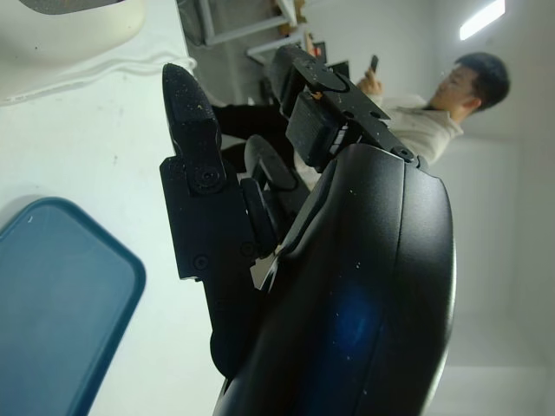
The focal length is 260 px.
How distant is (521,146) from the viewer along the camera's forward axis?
2492 mm

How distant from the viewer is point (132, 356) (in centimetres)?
33.1

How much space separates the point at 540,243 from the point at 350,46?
8.889 feet

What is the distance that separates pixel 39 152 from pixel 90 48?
0.197 m

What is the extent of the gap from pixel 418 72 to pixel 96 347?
3.292 m

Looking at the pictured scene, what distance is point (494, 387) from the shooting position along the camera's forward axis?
2.567 metres

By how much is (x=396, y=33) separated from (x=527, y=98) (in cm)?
136.9

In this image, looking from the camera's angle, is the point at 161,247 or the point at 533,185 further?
the point at 533,185

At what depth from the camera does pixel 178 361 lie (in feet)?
1.363

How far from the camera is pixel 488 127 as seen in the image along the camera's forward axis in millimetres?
2722

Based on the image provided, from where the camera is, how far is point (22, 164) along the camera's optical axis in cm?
22.9

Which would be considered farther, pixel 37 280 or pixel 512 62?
pixel 512 62

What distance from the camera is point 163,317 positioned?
0.393 meters

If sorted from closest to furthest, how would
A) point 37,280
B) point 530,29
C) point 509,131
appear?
1. point 37,280
2. point 530,29
3. point 509,131

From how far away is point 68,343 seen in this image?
0.852 feet

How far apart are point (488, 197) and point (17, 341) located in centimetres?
357.0

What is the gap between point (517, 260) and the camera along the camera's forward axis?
2.693 m

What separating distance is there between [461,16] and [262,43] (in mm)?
1949

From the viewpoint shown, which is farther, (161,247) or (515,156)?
(515,156)

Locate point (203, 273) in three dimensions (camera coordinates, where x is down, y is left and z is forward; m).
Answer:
(0.019, 0.017, 0.070)

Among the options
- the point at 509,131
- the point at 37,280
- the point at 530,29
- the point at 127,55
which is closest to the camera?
the point at 37,280

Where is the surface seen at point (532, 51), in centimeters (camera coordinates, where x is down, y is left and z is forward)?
(-136.3, -237.5, 222.3)

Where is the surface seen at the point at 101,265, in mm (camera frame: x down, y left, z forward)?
(71, 189, 294)
